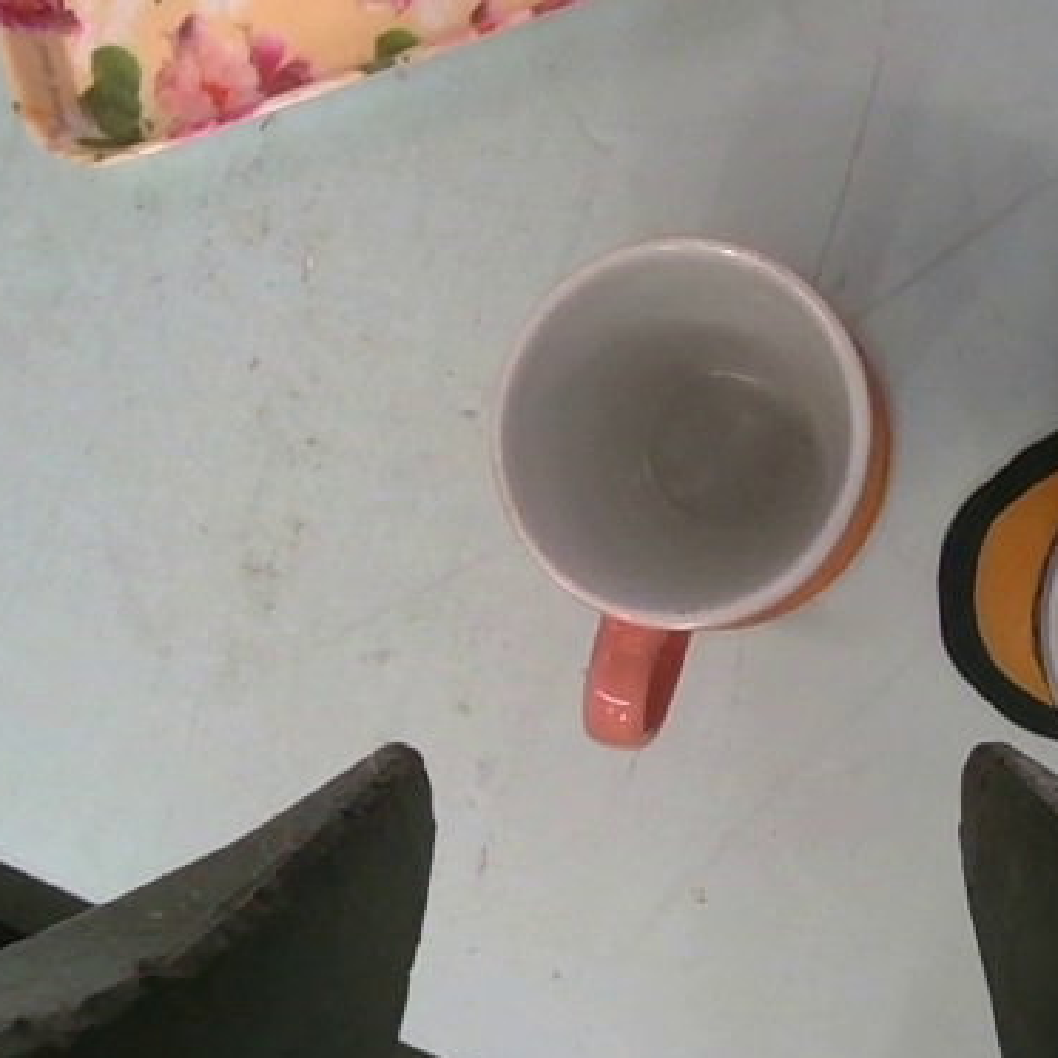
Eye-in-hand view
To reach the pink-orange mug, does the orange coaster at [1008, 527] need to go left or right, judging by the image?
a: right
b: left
b
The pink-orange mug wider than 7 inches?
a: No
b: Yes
a
